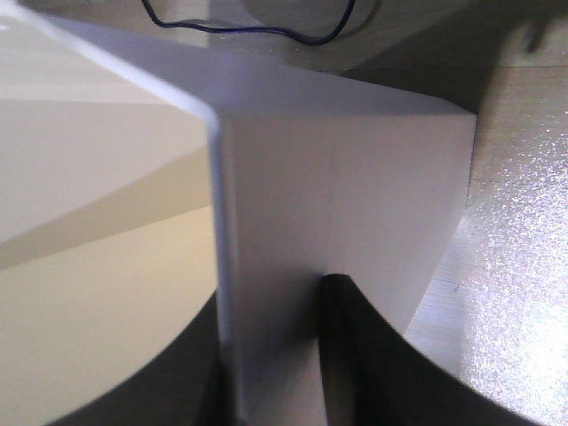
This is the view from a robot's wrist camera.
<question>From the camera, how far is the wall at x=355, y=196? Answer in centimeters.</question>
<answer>13.4 cm</answer>
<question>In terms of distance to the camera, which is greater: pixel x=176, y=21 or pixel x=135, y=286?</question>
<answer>pixel x=176, y=21</answer>
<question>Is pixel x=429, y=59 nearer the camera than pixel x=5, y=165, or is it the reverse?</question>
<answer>pixel x=5, y=165</answer>
